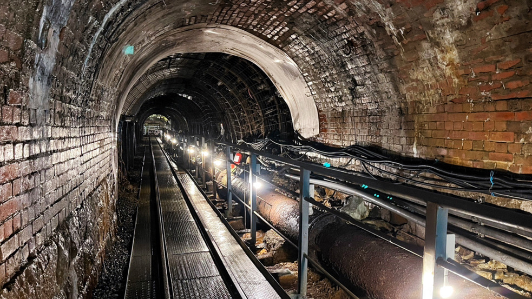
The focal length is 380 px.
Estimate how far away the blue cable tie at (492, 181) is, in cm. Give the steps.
Opposite edges: (491, 170), (492, 196)
Real size ≈ 29.4 cm
Size in the image = √((492 − 491)² + (196 − 170)²) = 26 px
Distance = focal length × real size ÷ size in the image = 380 × 29.4 ÷ 26 = 429.7 cm
